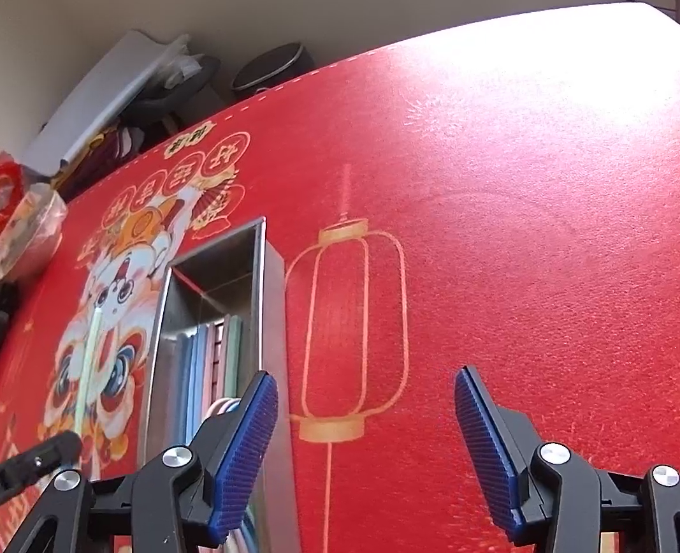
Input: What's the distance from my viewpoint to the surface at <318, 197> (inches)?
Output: About 12.7 in
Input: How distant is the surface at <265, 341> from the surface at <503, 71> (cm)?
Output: About 32.8 cm
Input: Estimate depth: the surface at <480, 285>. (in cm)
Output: About 21.5 cm
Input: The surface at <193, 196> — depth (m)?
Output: About 0.424 m
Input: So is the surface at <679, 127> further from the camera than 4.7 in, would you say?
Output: Yep
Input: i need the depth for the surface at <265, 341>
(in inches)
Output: About 8.5 in
